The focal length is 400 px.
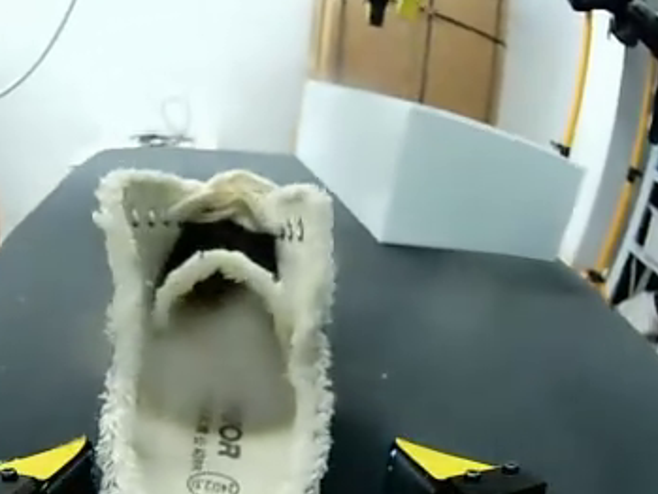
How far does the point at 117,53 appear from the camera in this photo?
1199 mm

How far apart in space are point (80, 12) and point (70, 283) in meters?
1.426

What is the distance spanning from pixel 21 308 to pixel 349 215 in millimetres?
349

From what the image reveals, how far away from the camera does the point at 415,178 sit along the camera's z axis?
0.384m

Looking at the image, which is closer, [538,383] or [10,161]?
[538,383]

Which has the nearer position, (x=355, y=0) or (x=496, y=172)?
(x=496, y=172)

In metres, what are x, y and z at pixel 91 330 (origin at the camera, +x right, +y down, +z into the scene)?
(-0.137, 0.046, 0.198)

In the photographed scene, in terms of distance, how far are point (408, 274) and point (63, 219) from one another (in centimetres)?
33.4

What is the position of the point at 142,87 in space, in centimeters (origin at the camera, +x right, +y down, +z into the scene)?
(-64.9, -61.7, 128.2)

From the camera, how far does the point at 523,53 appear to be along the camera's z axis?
55.17 inches

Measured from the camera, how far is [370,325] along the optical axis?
0.267 metres

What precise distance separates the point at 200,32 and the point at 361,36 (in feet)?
1.863

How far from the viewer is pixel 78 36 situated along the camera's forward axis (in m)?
1.118

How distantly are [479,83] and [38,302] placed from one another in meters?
1.689

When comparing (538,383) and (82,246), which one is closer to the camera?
(538,383)

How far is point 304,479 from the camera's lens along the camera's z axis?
0.099 metres

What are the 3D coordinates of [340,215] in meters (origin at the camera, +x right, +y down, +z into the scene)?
(0.013, -0.036, 0.457)

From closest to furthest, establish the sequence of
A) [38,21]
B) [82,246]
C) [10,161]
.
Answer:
[82,246] < [38,21] < [10,161]

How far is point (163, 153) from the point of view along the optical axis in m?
0.615

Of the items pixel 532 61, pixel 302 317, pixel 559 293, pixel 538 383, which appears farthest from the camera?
pixel 532 61

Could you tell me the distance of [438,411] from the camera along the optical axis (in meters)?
0.203

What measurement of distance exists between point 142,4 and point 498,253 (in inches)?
55.42

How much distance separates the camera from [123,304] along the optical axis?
0.394ft
